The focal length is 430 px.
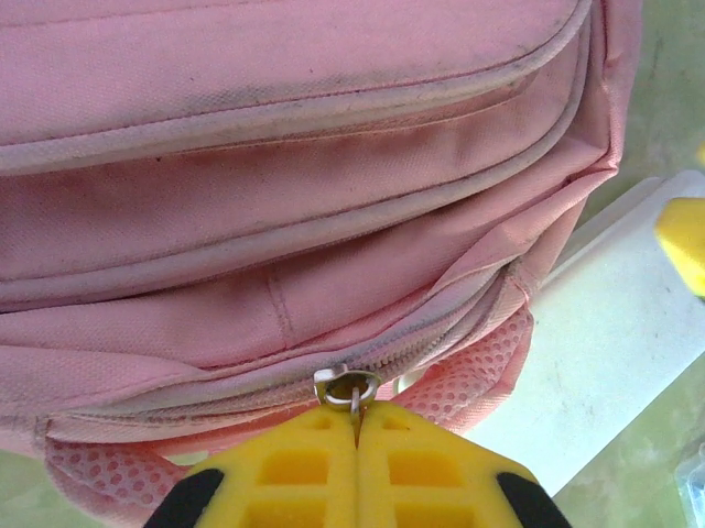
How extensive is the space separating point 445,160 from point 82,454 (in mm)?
122

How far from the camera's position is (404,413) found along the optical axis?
3.31 inches

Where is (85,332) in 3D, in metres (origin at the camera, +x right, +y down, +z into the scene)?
(-0.063, 0.016, 0.101)

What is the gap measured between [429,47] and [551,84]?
55mm

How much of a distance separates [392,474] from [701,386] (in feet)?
0.957

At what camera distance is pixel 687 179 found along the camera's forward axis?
225 mm

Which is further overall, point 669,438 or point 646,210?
point 669,438

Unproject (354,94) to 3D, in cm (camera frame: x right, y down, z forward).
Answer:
(0.0, -4.0, 10.3)

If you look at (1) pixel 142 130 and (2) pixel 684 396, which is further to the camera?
(2) pixel 684 396

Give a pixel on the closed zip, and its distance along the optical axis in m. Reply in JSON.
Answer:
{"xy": [380, 363], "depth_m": 0.110}

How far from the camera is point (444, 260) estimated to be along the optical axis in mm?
127

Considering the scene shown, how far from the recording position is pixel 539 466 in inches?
7.85

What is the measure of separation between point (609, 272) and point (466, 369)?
12.1 cm

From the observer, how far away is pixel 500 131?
5.19 inches

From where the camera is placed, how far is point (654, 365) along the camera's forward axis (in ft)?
0.707

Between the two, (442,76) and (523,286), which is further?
(523,286)

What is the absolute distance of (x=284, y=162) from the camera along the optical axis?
0.360 feet

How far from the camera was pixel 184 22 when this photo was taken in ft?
0.314
